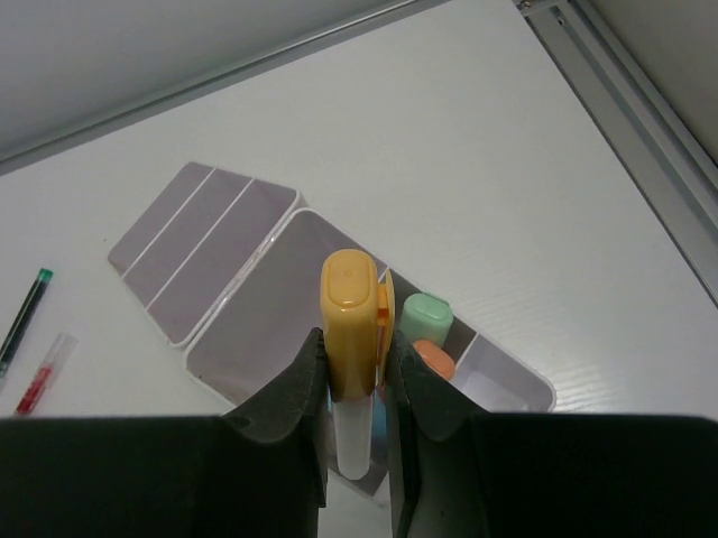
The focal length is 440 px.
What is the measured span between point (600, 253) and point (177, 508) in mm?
328

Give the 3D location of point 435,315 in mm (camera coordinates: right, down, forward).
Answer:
(32, 19, 198)

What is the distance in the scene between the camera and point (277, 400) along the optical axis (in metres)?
0.087

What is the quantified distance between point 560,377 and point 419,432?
244mm

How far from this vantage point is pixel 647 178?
0.328 m

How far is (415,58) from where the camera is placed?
0.410 meters

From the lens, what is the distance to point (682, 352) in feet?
0.901

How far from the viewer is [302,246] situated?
0.722ft

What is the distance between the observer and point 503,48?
15.51 inches

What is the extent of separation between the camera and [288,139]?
404 millimetres

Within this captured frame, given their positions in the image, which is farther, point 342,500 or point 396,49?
point 396,49

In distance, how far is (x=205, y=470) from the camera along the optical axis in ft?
0.137

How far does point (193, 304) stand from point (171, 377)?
0.385ft

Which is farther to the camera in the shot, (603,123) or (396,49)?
(396,49)

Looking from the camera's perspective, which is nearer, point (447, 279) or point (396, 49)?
point (447, 279)

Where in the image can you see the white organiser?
(236, 275)

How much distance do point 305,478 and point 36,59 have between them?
0.545 meters

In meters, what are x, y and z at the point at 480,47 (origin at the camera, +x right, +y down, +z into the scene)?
(0.106, -0.205, 0.400)
